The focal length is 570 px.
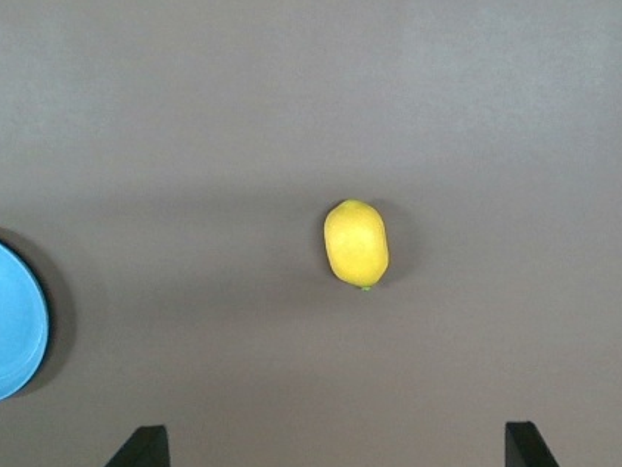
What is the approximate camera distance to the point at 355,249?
0.52m

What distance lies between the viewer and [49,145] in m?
0.62

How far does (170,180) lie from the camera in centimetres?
60.3

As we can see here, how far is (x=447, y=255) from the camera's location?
1.872ft

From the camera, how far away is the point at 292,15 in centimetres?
55.2

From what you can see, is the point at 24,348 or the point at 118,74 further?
the point at 24,348

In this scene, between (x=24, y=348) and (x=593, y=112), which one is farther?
(x=24, y=348)

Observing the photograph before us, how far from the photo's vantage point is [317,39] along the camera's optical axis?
0.55 m

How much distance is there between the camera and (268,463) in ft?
2.12

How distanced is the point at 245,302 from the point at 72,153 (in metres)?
0.23

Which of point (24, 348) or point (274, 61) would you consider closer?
point (274, 61)

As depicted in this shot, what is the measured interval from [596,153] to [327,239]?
275mm

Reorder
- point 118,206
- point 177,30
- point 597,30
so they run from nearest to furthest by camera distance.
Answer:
point 597,30 < point 177,30 < point 118,206

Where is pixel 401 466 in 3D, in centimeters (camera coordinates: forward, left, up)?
(62.1, -10.0, -25.5)

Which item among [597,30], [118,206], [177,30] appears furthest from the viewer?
[118,206]

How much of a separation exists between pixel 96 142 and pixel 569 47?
1.574 feet

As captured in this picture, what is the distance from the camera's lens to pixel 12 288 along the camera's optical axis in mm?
639

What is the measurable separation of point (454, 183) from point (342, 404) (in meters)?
0.27

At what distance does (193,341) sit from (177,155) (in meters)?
0.20

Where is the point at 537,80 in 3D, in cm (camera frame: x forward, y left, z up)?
(52.5, -21.8, 14.8)

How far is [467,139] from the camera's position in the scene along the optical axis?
0.55 metres

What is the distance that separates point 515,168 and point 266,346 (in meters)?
0.32

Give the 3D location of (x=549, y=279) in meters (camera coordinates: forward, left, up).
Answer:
(0.557, -0.242, -0.047)
